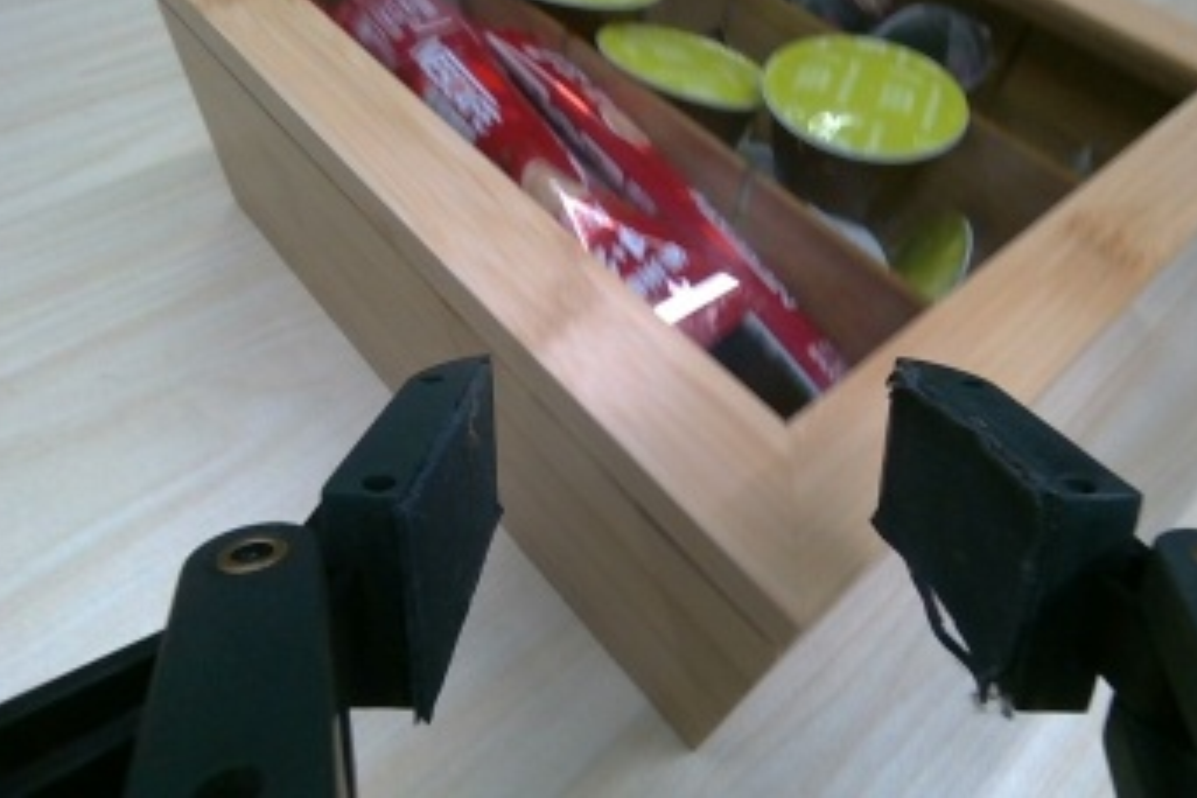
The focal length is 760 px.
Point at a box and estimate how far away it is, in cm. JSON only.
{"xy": [687, 502], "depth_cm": 11.5}
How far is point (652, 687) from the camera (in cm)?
17.2
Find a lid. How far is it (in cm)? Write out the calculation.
Position in the image: (859, 92)
Edge pixels: (765, 85), (966, 113)
Apparent span = sqrt((966 - 765)^2 + (113 - 85)^2) = 203 px
True span ≈ 5.2 cm
Depth = focal length * true span / apparent span = 760 * 5.2 / 203 = 19.5 cm
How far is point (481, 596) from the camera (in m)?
0.190
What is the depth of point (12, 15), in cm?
31.3
